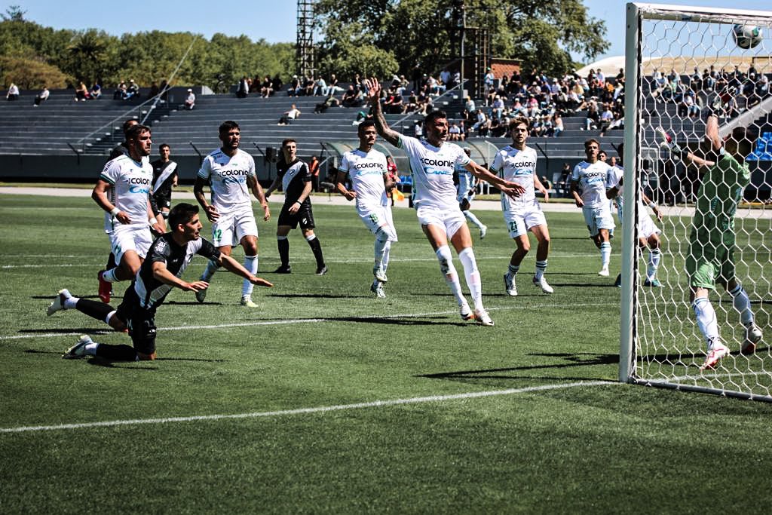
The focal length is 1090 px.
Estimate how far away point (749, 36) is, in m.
8.656
